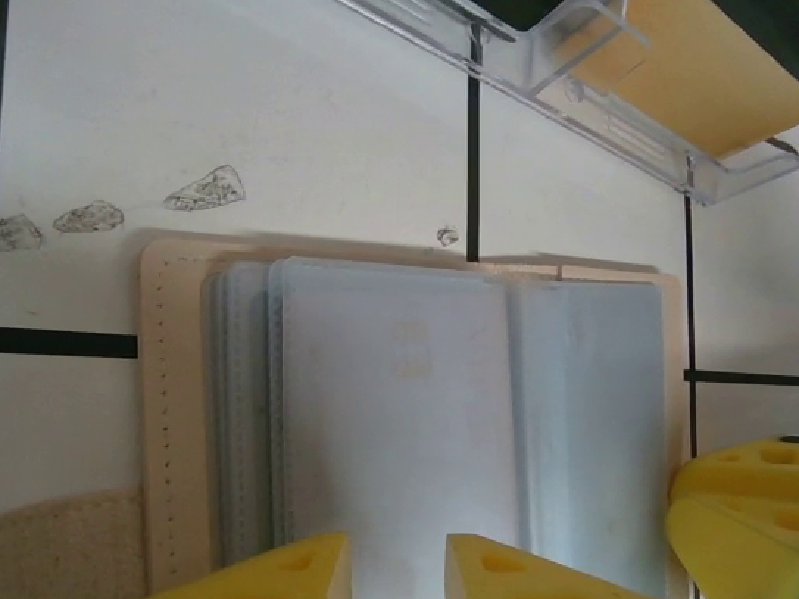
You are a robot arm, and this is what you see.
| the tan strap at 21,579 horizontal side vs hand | left |
